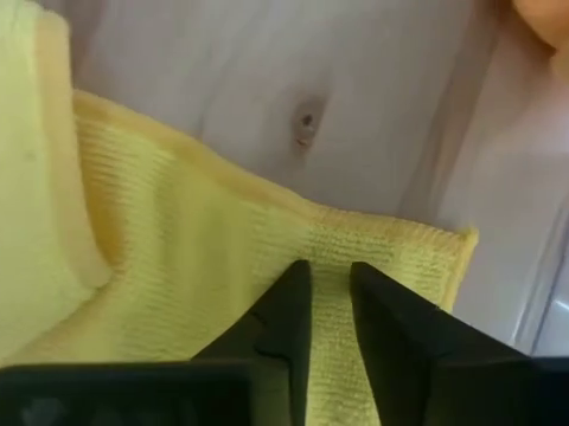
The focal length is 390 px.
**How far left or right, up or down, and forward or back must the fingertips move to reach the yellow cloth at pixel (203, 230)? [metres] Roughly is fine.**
Looks like 0.04 m to the left, 0.02 m up and 0.01 m back.

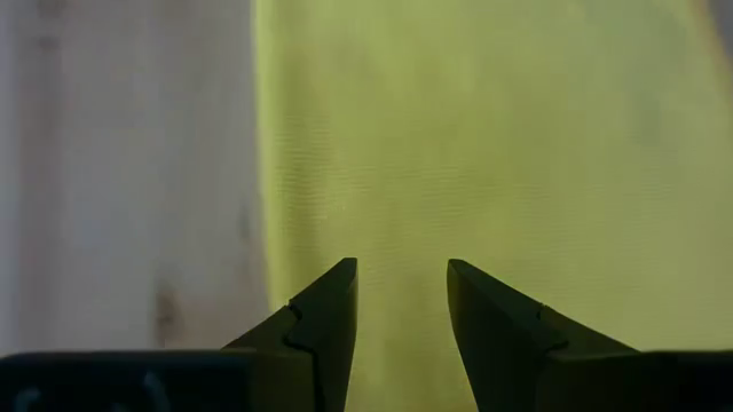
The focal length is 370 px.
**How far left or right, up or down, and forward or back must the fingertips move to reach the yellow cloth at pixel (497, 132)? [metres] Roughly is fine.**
Looks like 0.04 m to the right, 0.03 m up and 0.06 m forward.

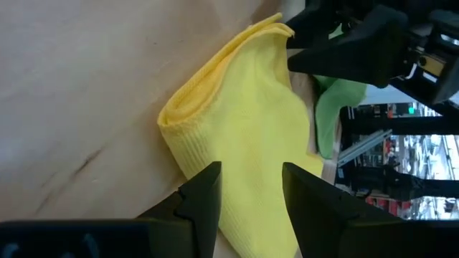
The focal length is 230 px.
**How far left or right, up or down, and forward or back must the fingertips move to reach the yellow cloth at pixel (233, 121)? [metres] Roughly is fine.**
Looks like 0.01 m to the left, 0.01 m up and 0.04 m forward.

